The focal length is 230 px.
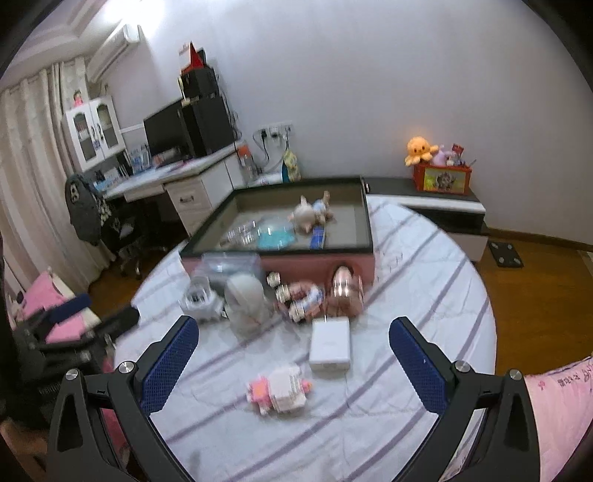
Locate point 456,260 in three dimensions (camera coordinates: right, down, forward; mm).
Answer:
(236, 9, 269)

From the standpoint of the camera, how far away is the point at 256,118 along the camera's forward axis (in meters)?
1.31

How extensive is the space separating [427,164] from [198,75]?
4.566ft

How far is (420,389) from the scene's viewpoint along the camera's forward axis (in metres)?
0.07

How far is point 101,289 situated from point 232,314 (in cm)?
227.8

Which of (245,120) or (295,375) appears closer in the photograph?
(295,375)

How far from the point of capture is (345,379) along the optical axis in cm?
19.0

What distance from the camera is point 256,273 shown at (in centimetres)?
27.0

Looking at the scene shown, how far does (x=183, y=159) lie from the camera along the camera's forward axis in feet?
4.45

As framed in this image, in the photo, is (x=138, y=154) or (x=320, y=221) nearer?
(x=320, y=221)

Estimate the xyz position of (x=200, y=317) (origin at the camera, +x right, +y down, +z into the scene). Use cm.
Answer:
(-11.7, 8.0, 26.7)

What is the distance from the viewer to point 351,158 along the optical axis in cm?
130.9

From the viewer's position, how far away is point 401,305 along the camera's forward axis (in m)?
0.24

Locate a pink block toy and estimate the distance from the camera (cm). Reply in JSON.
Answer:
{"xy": [278, 389], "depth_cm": 17.5}

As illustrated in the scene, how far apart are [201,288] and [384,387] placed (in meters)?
0.24

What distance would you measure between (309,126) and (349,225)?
3.758 feet

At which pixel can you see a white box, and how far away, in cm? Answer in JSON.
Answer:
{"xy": [330, 346], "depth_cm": 20.4}

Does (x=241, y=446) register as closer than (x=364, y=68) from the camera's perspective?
Yes

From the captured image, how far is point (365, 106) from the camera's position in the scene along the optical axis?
3.514 feet
